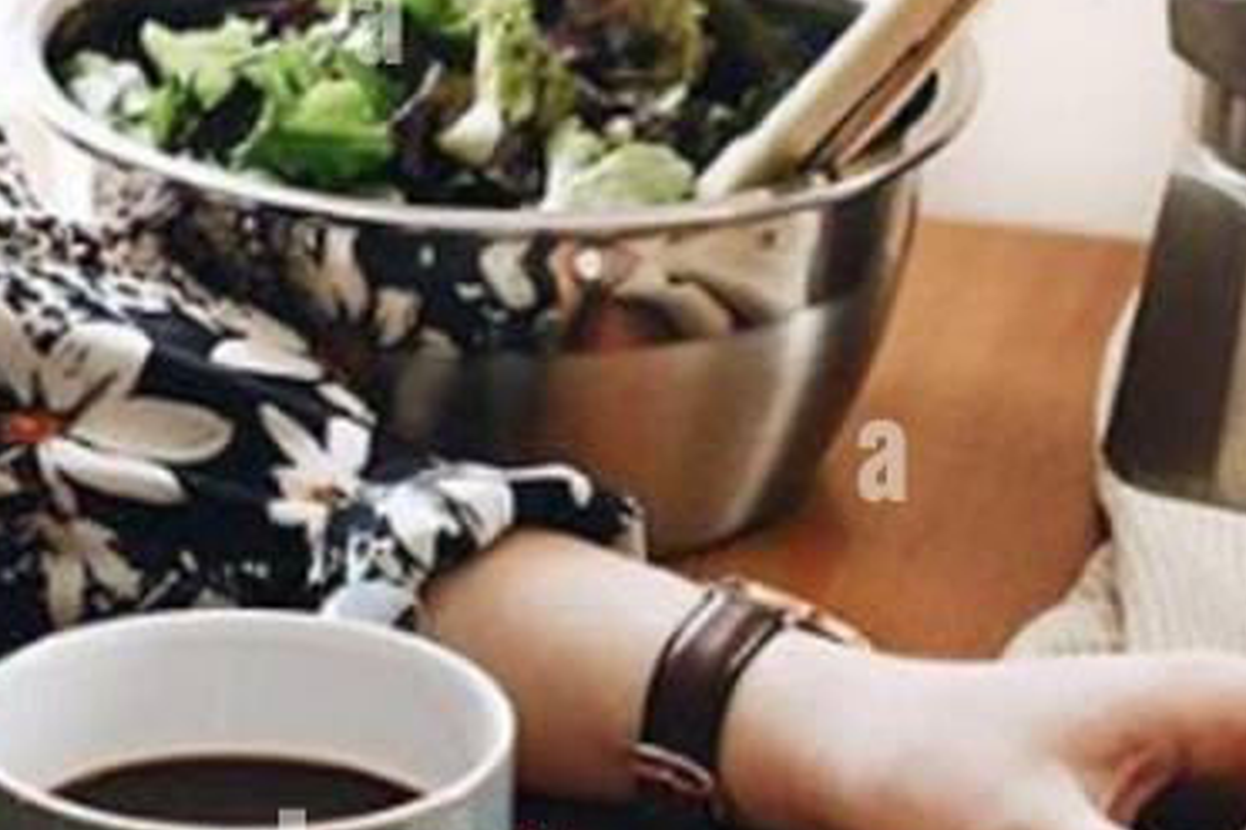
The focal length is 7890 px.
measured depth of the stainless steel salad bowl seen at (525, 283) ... 173.6 cm
